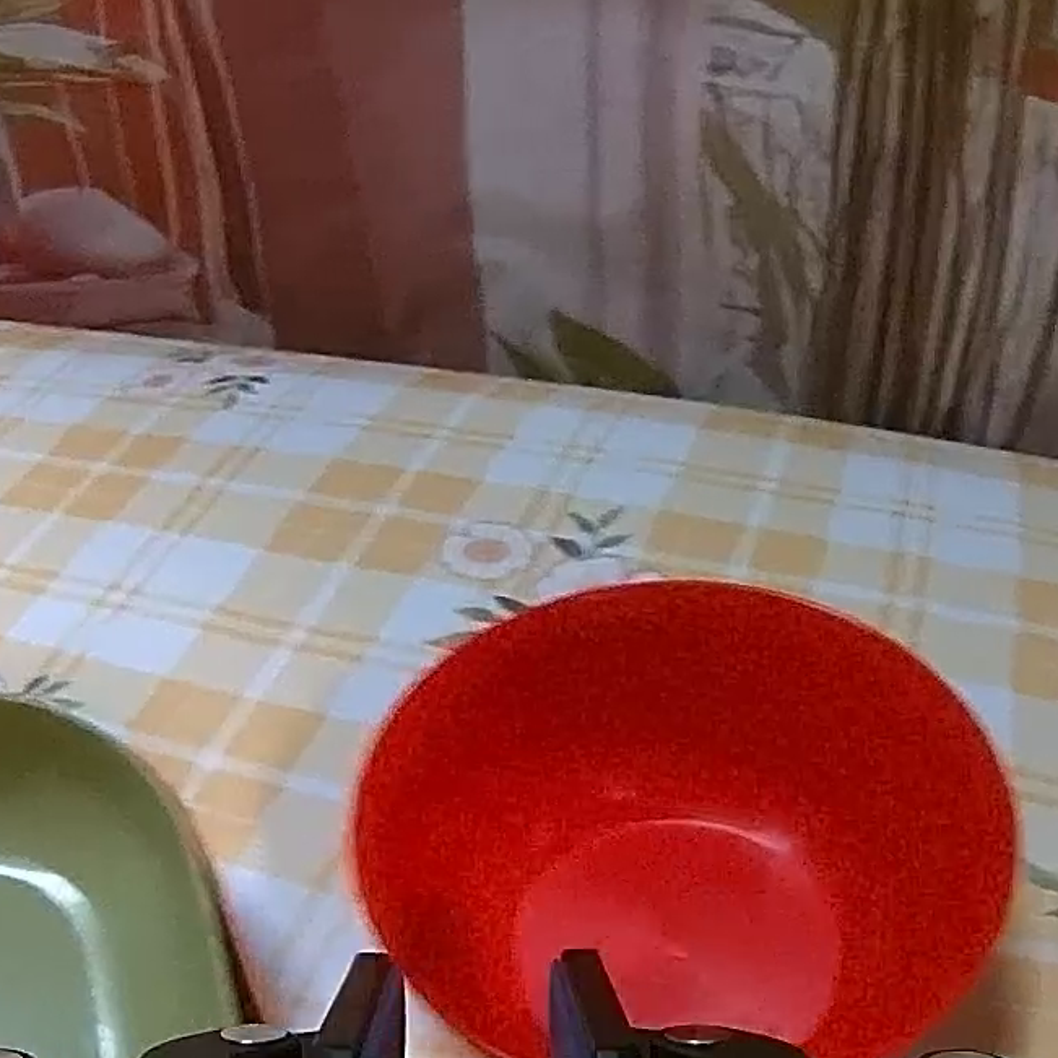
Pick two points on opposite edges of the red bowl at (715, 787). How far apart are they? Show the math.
Physical size ≈ 12.1 cm
Edges: (351, 827), (1016, 827)
Size in the image = 1016 − 351 = 665 px
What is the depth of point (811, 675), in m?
0.248
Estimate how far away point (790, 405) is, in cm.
48.2
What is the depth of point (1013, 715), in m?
0.289
